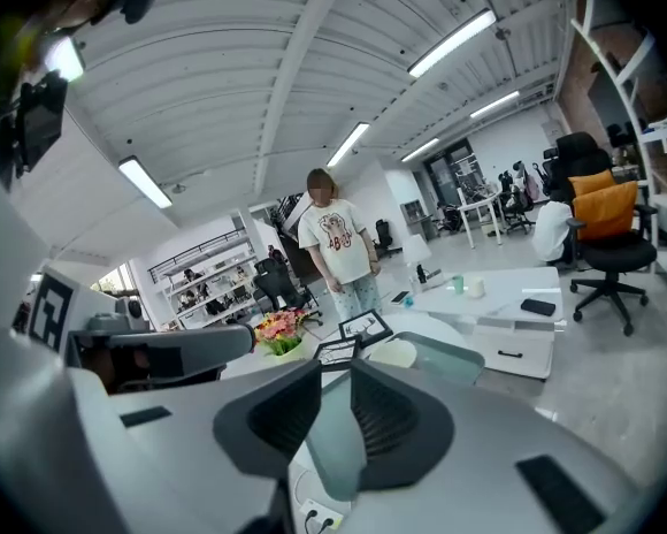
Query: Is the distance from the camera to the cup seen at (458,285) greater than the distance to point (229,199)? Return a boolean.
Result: false
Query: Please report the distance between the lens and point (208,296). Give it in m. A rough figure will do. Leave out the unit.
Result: 3.0
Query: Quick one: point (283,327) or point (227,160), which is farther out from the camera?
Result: point (227,160)
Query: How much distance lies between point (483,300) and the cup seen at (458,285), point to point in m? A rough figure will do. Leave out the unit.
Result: 0.2
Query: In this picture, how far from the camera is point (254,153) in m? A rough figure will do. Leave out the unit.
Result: 2.6
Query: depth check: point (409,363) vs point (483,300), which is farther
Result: point (483,300)
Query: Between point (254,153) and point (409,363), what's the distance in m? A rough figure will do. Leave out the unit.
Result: 3.5
